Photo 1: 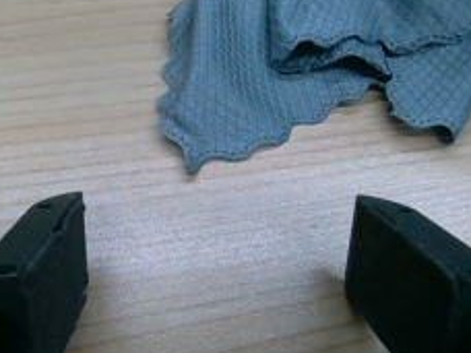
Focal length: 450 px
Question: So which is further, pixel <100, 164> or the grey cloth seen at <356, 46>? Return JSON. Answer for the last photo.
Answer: {"answer": "grey cloth seen at <356, 46>"}

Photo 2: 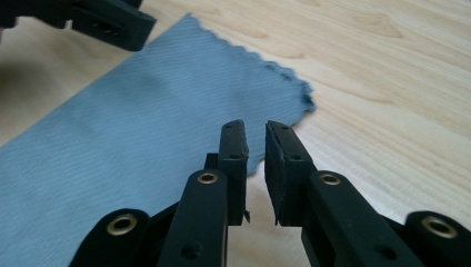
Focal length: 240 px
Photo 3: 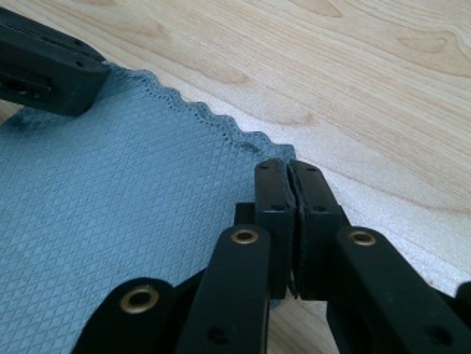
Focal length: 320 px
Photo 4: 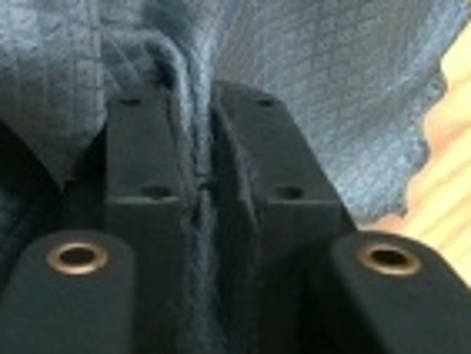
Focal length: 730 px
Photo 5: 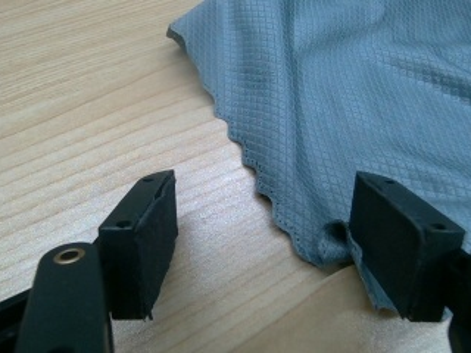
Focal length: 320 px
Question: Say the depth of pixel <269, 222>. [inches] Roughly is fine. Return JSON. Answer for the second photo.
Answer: {"answer_in": 5}

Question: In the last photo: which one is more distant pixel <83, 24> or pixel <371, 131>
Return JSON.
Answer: {"answer": "pixel <83, 24>"}

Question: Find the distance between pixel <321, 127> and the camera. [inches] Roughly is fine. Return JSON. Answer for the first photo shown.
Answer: {"answer_in": 5}

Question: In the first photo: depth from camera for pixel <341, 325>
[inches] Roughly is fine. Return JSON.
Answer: {"answer_in": 4}

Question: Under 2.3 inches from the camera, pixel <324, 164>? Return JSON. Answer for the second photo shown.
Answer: {"answer": false}

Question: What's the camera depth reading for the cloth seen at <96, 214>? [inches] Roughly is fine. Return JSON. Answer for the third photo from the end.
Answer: {"answer_in": 4}

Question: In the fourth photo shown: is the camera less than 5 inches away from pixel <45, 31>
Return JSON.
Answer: {"answer": true}

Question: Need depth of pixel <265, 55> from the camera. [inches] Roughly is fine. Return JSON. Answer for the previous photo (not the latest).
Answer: {"answer_in": 5}

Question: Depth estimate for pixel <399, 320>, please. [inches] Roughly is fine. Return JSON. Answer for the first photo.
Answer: {"answer_in": 3}

